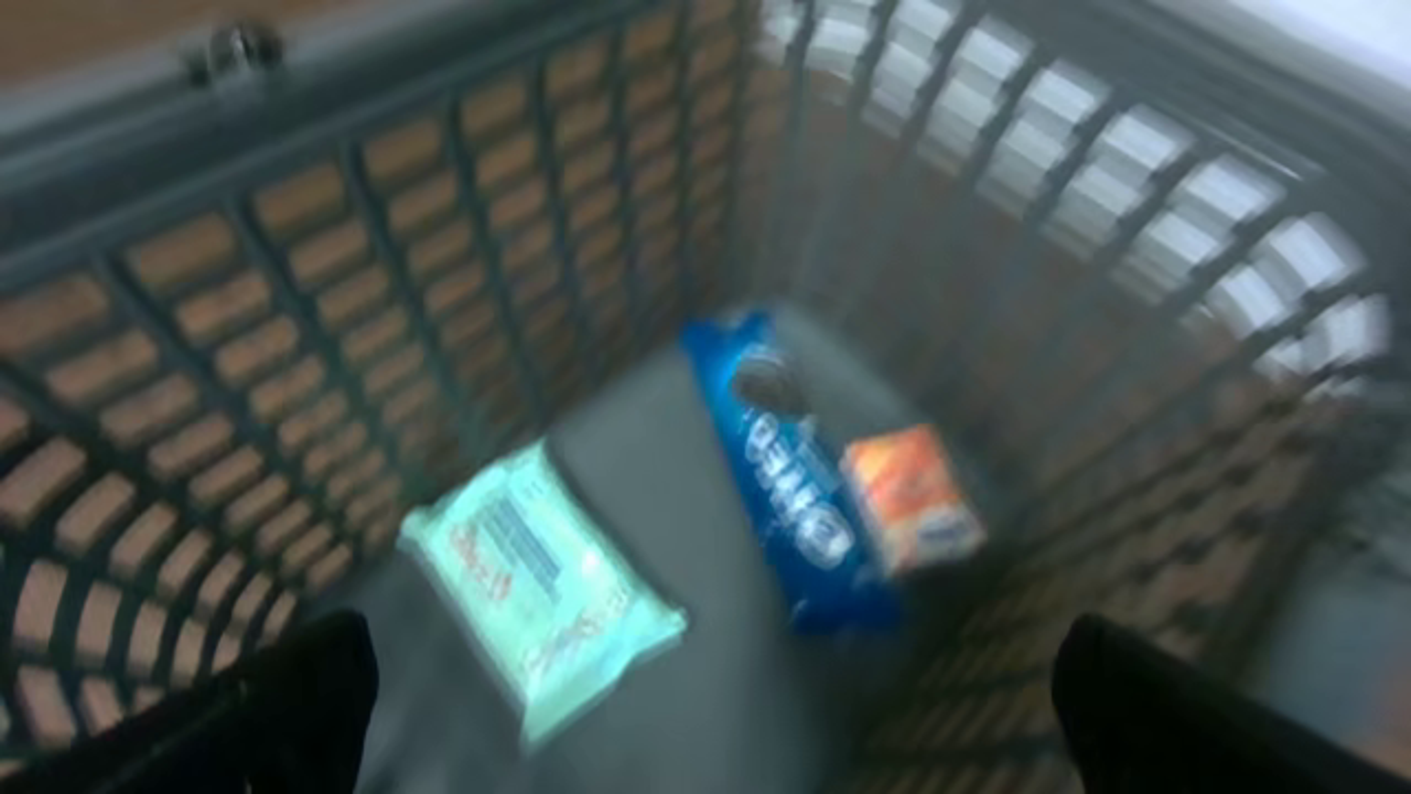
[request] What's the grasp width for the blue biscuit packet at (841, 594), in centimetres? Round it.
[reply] Approximately 5 centimetres.
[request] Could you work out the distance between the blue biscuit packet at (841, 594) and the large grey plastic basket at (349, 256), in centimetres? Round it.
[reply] Approximately 26 centimetres.
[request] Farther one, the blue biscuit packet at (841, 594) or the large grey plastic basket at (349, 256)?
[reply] The blue biscuit packet.
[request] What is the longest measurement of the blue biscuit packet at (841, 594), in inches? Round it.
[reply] Approximately 7 inches.
